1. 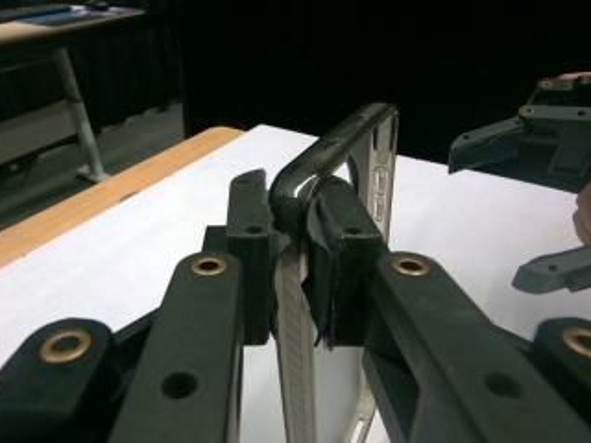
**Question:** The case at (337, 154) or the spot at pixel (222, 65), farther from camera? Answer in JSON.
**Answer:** {"estimate": "spot at pixel (222, 65)"}

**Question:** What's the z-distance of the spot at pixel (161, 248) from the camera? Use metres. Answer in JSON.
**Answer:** {"estimate_m": 0.387}

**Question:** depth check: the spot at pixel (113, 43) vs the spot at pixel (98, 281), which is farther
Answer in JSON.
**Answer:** {"estimate": "spot at pixel (113, 43)"}

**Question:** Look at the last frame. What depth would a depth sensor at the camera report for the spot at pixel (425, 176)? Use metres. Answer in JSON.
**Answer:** {"estimate_m": 0.508}

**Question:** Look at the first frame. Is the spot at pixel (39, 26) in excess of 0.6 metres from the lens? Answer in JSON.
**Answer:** {"estimate": true}

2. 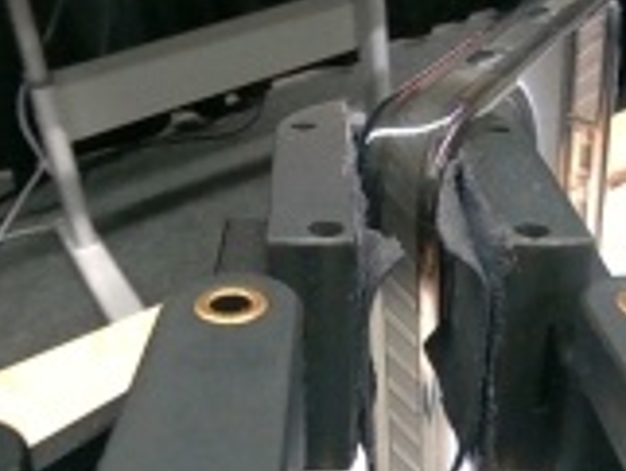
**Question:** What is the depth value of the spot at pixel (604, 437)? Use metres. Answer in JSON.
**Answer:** {"estimate_m": 0.078}

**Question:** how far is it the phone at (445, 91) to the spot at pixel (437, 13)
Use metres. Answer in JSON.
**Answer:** {"estimate_m": 2.522}

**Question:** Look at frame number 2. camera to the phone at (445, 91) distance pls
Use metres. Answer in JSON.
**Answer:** {"estimate_m": 0.104}

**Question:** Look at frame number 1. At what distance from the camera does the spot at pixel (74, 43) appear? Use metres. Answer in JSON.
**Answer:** {"estimate_m": 1.049}

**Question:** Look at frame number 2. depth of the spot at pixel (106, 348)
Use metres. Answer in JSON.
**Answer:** {"estimate_m": 0.458}

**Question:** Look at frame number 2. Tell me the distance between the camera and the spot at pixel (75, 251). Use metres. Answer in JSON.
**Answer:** {"estimate_m": 1.753}

